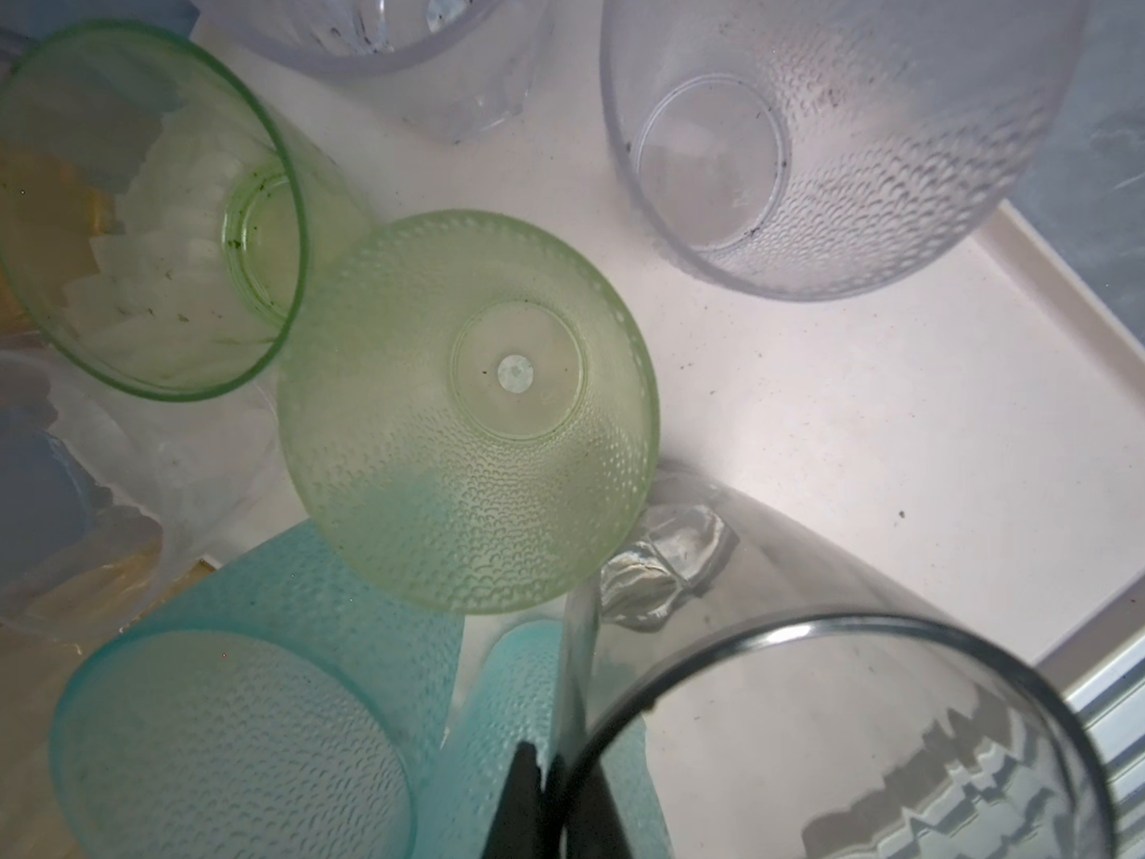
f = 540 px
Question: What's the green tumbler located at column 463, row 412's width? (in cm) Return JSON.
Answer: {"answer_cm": 7.6}

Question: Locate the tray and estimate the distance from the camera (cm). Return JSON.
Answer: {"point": [890, 412], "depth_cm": 20.0}

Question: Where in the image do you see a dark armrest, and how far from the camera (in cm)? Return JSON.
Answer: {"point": null, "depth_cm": null}

